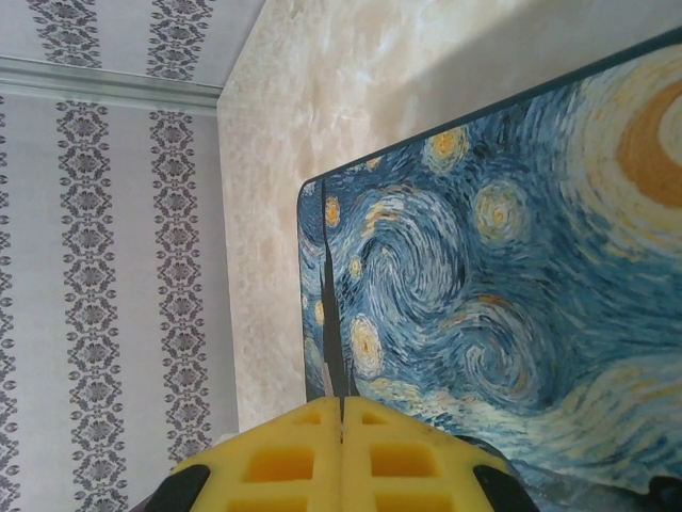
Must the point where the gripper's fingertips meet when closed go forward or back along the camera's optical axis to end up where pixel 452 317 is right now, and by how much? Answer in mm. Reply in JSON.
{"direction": "forward", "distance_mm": 30}

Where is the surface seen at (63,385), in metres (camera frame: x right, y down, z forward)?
(-0.417, 0.188, 0.623)

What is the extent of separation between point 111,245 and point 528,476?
2.314ft

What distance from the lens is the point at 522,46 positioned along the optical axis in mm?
174

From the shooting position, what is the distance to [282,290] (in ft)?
1.49

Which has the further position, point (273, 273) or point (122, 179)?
point (122, 179)

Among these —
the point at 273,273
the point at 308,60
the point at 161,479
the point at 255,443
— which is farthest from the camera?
the point at 161,479

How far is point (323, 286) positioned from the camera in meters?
0.18

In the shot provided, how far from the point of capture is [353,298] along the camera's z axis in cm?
16.6

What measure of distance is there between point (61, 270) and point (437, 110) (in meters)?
0.64

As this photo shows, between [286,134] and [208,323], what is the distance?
1.386 feet

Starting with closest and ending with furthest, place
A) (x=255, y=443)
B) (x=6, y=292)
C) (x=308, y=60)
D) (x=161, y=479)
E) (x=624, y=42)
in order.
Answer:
(x=255, y=443) < (x=624, y=42) < (x=308, y=60) < (x=6, y=292) < (x=161, y=479)

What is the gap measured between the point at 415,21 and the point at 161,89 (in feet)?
1.95

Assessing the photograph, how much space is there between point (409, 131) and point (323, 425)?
20.2cm

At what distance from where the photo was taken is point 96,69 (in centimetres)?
64.4

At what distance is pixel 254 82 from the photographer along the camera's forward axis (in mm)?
511

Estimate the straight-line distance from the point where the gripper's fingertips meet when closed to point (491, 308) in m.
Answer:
0.05

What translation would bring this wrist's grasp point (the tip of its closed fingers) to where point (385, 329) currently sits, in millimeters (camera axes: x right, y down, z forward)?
(15, -11, 56)

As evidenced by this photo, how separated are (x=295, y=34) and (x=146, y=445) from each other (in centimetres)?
63.9

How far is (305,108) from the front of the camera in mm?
377

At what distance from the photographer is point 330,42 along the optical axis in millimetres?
326

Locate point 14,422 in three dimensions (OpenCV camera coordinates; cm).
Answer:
(-46.8, 23.2, 59.3)

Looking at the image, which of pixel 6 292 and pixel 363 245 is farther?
pixel 6 292

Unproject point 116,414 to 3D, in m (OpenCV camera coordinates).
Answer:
(-0.352, 0.241, 0.652)

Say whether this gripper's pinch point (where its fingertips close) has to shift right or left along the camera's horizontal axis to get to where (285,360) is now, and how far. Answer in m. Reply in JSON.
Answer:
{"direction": "left", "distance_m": 0.062}

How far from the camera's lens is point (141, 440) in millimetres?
664

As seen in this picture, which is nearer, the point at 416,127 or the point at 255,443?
the point at 255,443
